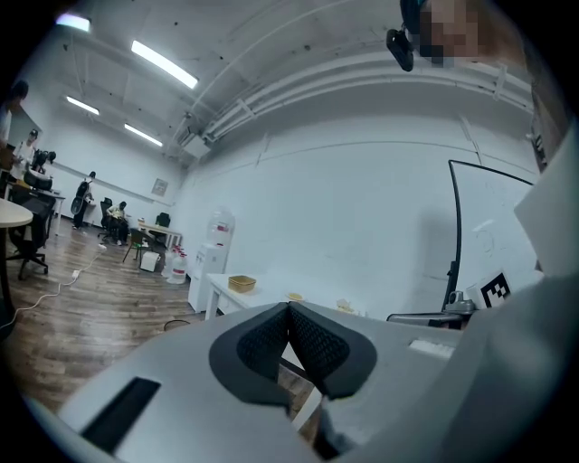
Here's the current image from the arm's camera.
> Would the spot at pixel (175, 157) be more than 7 m from the camera in this shot? Answer yes or no.
No
> Report the depth value at the spot at pixel (408, 219).
About 0.78 m
> Is the spot at pixel (239, 179) more in the foreground than the spot at pixel (369, 243)? Answer yes or no.
No
> Please tell me the depth of the spot at pixel (181, 172) as seen from the camera.
About 4.31 m
> What is the depth value of the spot at pixel (179, 204)?
About 3.79 m
